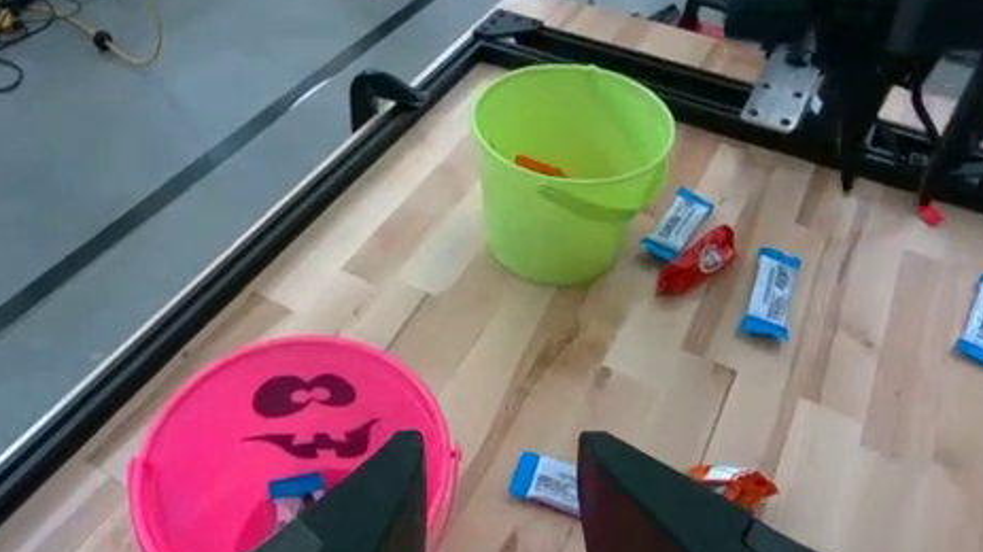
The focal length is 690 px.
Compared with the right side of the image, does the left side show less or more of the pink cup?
more

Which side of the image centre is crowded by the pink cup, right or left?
left

